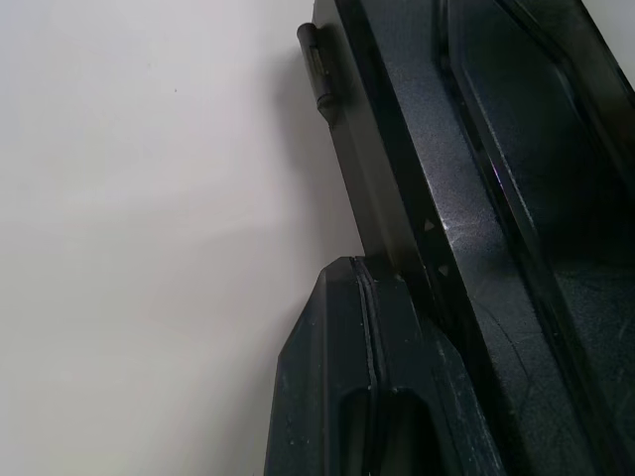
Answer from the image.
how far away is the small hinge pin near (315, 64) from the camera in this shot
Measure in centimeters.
Around 10.6 cm.
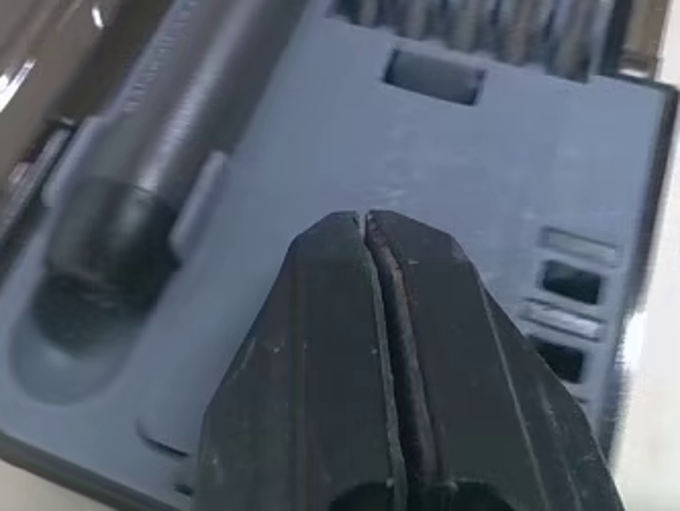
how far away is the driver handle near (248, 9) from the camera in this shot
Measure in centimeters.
Around 11.0 cm.
